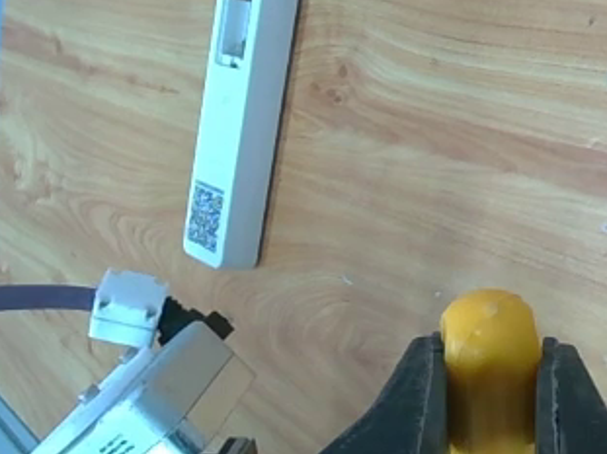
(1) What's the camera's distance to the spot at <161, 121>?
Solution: approx. 47.8 centimetres
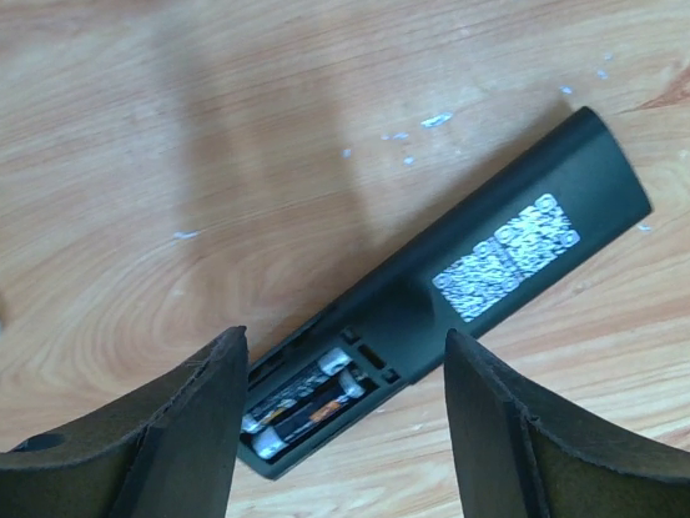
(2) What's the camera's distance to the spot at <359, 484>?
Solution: approx. 20.0 centimetres
